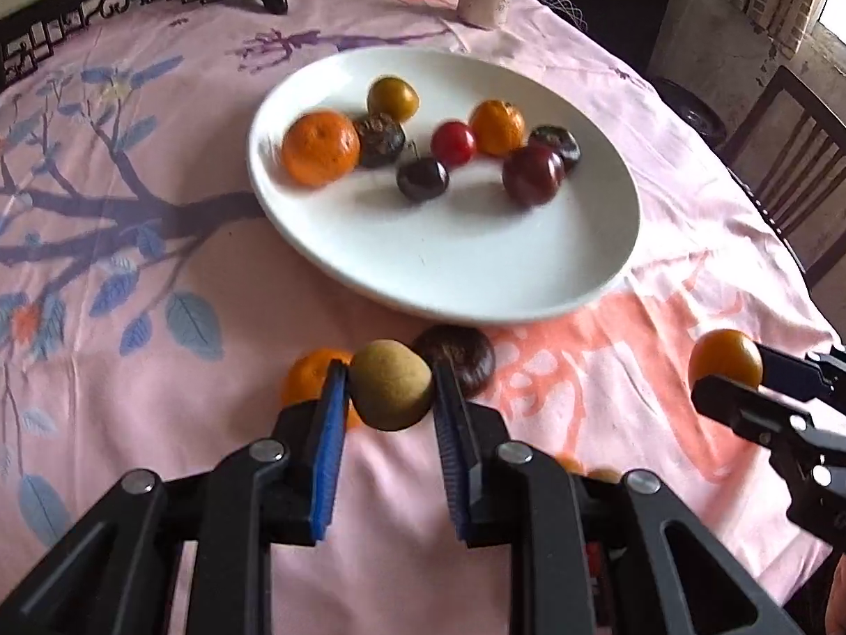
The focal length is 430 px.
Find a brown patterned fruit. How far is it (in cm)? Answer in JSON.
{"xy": [463, 346], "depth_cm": 19.2}
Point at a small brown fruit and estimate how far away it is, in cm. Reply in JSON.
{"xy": [389, 378], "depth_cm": 10.9}
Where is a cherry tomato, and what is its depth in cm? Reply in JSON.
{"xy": [451, 141], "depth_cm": 26.2}
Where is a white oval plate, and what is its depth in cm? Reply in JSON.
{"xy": [467, 255], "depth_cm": 23.8}
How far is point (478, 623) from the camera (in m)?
0.129
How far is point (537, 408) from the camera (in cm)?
19.4
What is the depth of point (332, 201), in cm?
24.8
